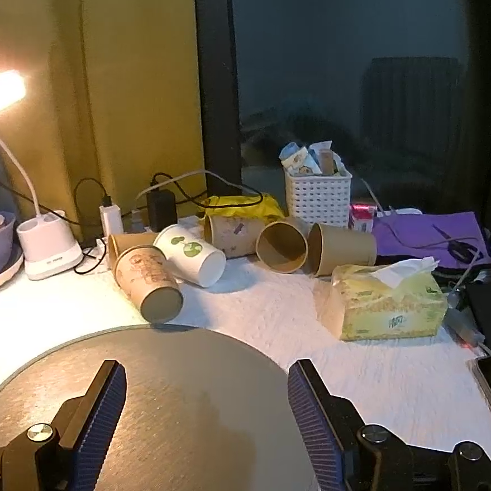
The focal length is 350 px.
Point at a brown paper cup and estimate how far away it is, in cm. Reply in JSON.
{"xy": [141, 274], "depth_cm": 38.9}
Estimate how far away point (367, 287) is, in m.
0.325
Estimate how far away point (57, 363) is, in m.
0.338
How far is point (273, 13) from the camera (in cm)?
49.2
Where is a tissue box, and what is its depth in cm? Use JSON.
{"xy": [361, 306], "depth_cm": 31.7}
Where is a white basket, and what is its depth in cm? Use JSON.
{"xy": [315, 198], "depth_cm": 49.6}
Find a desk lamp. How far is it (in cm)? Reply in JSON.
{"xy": [51, 249], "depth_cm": 53.6}
